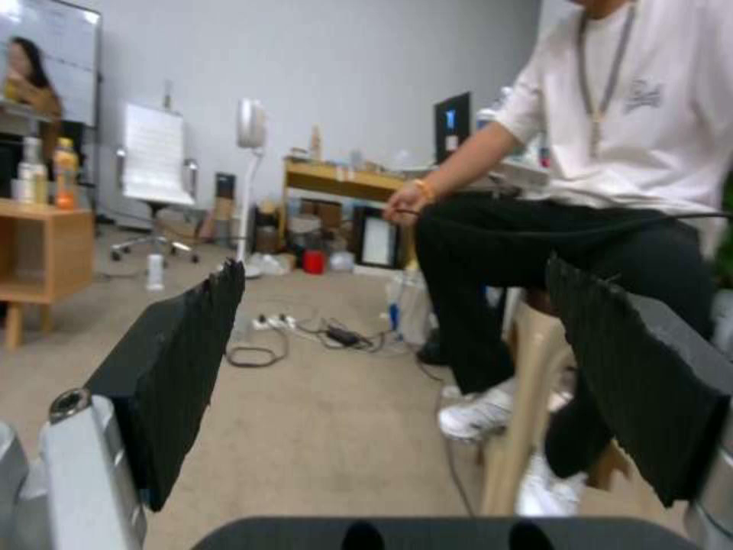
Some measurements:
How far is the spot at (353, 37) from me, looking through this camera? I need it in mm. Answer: Approximately 4419 mm
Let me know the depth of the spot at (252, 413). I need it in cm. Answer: Approximately 120 cm
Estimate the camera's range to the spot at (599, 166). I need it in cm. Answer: Approximately 86 cm
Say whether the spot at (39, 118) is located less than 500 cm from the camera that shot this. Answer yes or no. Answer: Yes
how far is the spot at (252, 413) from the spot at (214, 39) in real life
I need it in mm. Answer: Approximately 3862 mm
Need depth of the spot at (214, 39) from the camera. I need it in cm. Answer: Approximately 407 cm
